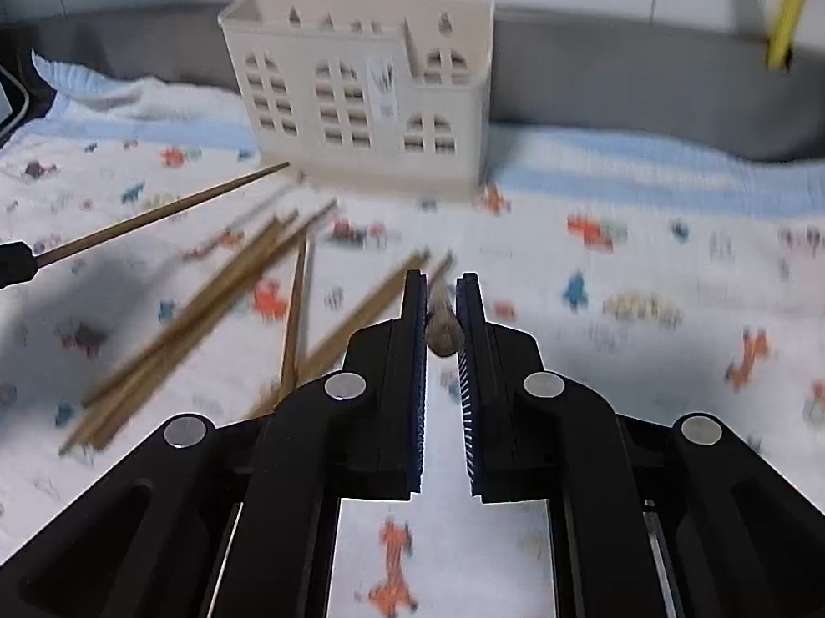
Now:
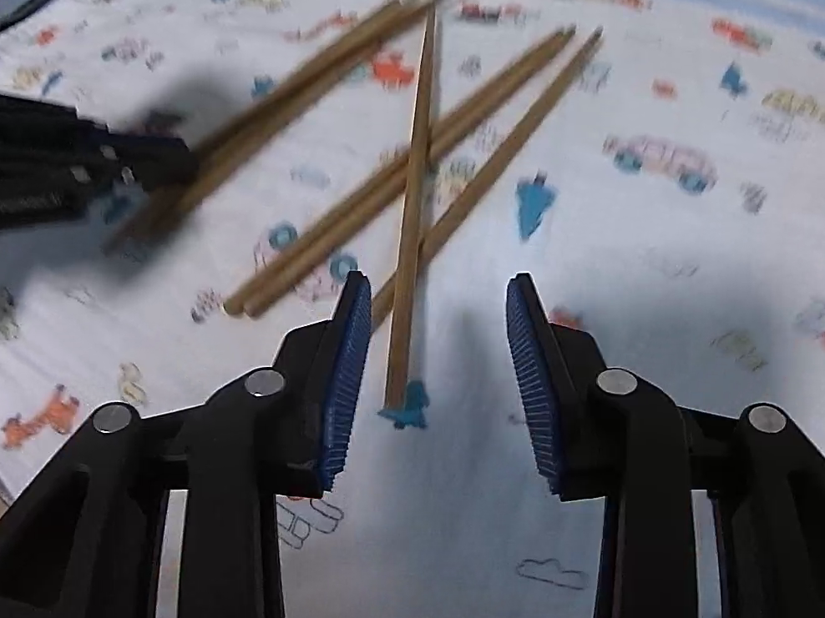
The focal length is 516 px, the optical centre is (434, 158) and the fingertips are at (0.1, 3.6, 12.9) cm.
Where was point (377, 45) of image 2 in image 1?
[258, 274]
